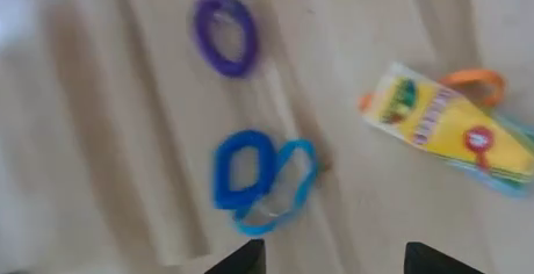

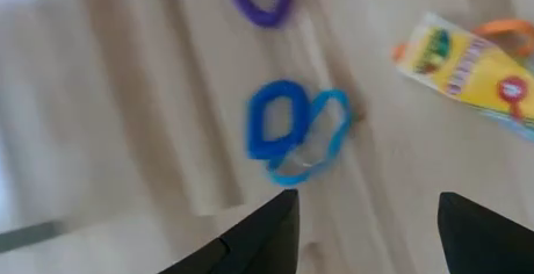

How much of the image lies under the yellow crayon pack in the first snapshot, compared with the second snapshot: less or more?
Less

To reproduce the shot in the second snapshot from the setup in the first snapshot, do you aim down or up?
Down

